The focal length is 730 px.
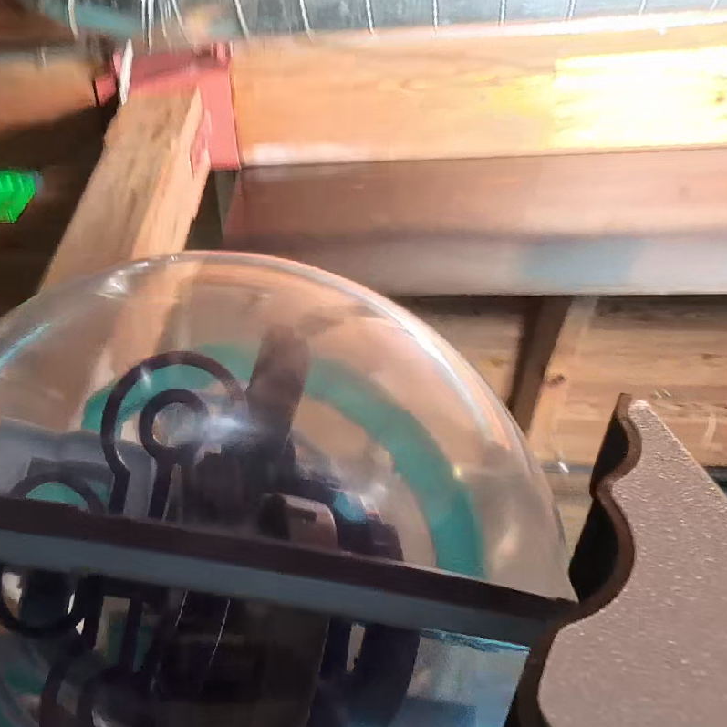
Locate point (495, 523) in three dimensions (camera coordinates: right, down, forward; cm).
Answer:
(2.1, 2.8, 13.1)

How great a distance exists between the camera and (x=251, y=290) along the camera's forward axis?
0.474 ft

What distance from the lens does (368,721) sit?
0.114 meters

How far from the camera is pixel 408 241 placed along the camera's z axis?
1688mm

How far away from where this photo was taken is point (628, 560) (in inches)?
3.63

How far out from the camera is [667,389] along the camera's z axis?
3318 mm

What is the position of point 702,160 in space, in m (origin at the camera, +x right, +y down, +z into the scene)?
(0.769, -0.463, 2.001)

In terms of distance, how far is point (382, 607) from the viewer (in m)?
0.103

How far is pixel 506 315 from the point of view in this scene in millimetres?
3044

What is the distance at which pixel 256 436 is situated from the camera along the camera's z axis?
0.417 feet

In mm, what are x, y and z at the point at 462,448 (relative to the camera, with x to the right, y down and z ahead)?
(16, 16, 136)

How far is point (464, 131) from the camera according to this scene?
1.924 m
